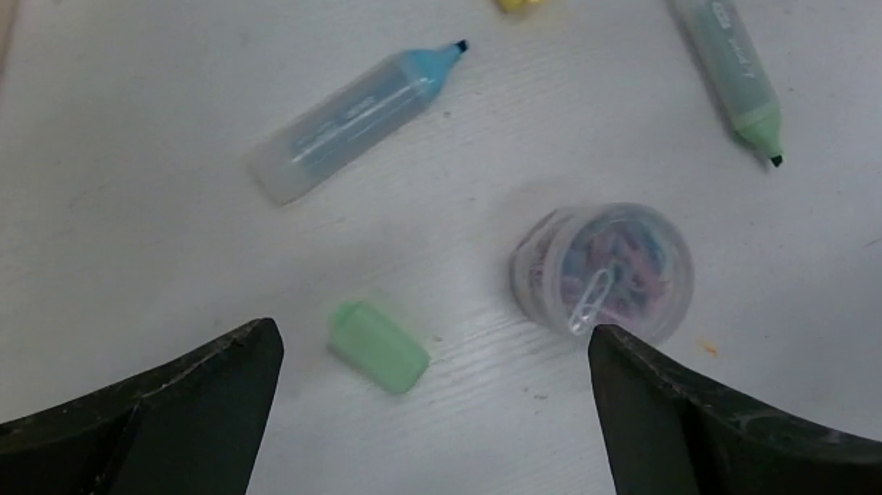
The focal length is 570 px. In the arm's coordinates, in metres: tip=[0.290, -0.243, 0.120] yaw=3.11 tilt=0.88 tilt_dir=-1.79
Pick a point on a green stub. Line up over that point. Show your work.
Green stub: at (365, 337)
Going straight down, the gripper lands at: (390, 304)
Error right in the picture ≈ -0.012 m
Error up in the picture ≈ -0.011 m
Picture right, in the arm's axes = (cos(yaw), sin(yaw)) = (cos(3.11), sin(3.11)) = (-1.000, 0.032)
Picture up, in the arm's axes = (-sin(yaw), cos(yaw)) = (-0.032, -1.000)
Move = error right × picture right + error up × picture up = -0.012 × (-1.000, 0.032) + (-0.011) × (-0.032, -1.000) = (0.012, 0.011) m
Goal = tip + move = (0.290, -0.243) + (0.012, 0.011) = (0.302, -0.232) m
Distance to move = √(0.012² + 0.011²) = 0.016 m
Already lined up (within 0.02 m)? 0.016 < 0.02, so yes
